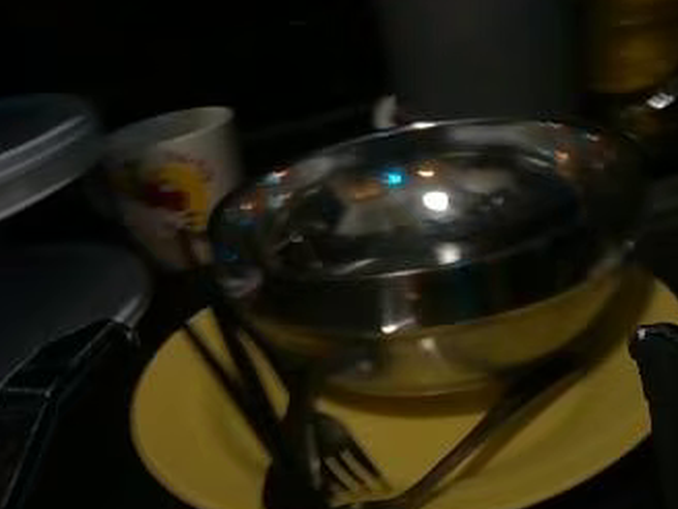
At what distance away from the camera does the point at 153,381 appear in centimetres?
35.0

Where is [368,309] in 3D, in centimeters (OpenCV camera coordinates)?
(1.0, 1.8, 27.9)

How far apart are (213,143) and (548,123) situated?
202 millimetres

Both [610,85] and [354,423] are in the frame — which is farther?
[610,85]

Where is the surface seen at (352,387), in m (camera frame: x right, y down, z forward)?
(0.005, 0.048, 0.307)

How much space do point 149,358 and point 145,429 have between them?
0.09 m

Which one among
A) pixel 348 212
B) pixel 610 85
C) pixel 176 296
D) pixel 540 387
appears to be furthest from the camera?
pixel 610 85

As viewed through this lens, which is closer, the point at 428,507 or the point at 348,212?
the point at 428,507

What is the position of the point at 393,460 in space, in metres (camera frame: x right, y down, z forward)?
(0.019, 0.071, 0.293)

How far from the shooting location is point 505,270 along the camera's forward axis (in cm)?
27.0

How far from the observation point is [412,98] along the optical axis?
1.636 feet

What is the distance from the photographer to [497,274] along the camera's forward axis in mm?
270

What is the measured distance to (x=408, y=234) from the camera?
0.36 meters

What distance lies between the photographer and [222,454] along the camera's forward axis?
1.007 feet

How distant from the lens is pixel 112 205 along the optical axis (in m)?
0.50

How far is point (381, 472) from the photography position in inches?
11.32

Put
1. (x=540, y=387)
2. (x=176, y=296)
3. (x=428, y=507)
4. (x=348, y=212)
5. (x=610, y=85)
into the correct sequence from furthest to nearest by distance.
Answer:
1. (x=610, y=85)
2. (x=176, y=296)
3. (x=348, y=212)
4. (x=540, y=387)
5. (x=428, y=507)

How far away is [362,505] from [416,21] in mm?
298

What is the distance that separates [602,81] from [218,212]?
332 millimetres

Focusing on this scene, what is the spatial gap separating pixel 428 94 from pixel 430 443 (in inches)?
9.81

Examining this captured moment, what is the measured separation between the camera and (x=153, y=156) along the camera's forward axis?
0.47 metres

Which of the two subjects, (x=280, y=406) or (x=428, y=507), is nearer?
(x=428, y=507)

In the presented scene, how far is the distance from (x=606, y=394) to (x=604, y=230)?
0.192 ft
